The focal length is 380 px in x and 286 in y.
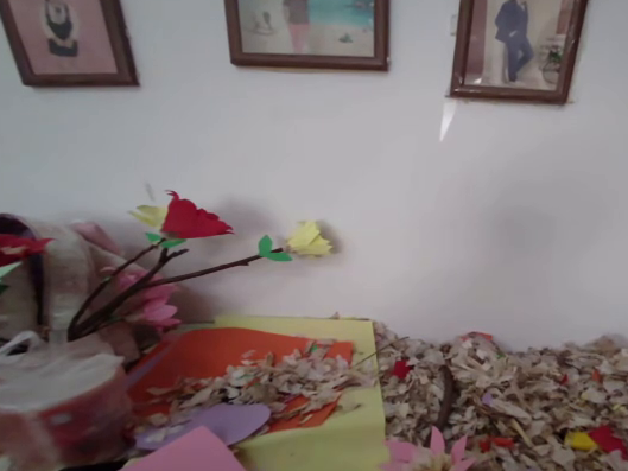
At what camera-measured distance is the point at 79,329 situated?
551mm

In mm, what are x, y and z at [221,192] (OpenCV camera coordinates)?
(-124, -83, 646)

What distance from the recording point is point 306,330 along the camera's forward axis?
636 millimetres

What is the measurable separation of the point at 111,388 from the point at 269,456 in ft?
0.60

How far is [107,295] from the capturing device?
22.15 inches

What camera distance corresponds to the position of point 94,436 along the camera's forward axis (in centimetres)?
44.5

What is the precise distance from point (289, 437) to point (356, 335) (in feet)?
0.71

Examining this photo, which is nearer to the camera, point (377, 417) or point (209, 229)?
point (377, 417)

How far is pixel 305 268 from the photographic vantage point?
631 mm

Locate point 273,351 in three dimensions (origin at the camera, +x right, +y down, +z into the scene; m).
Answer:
(-0.056, 0.235, 0.606)

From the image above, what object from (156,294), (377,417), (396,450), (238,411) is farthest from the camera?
(156,294)

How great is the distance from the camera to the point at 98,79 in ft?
2.05

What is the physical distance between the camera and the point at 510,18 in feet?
1.41

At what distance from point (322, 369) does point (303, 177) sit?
1.224 feet

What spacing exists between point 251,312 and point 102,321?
18.8 cm

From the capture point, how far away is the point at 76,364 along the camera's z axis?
440 mm

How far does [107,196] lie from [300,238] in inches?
12.91

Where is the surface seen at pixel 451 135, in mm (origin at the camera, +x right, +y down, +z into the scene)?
(187, -182, 501)

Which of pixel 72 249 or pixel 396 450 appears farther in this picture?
pixel 72 249

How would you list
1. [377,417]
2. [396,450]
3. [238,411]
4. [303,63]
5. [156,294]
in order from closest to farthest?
1. [396,450]
2. [377,417]
3. [238,411]
4. [303,63]
5. [156,294]

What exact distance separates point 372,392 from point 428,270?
0.795ft

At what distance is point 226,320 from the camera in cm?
68.6
